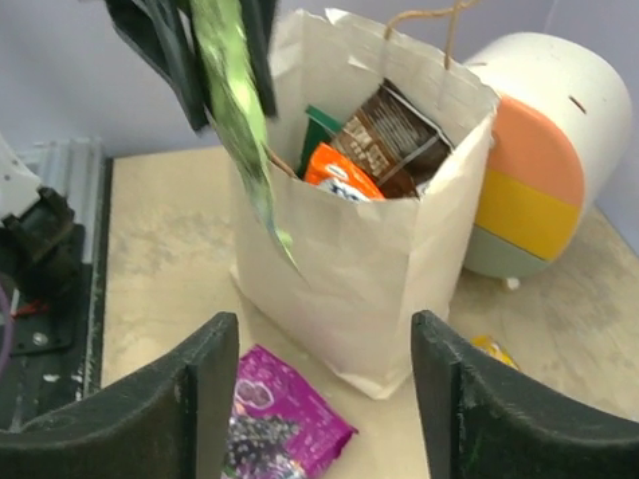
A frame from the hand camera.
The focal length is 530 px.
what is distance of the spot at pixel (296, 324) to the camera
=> The camera is 21.7 inches from the spot at pixel (296, 324).
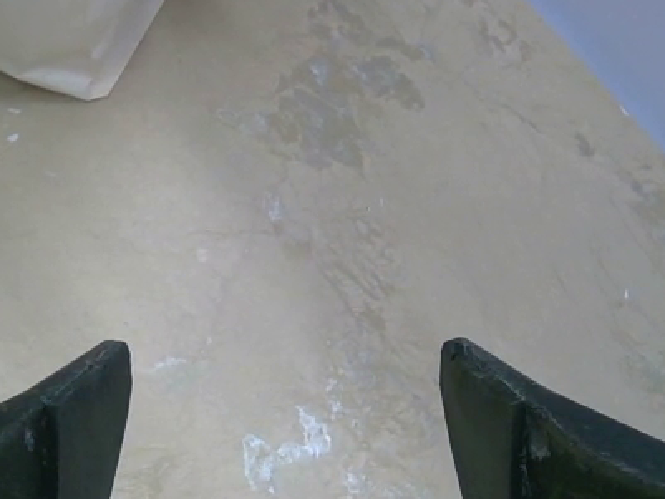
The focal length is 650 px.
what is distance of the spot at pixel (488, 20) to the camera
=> The camera is 24.0 inches from the spot at pixel (488, 20).
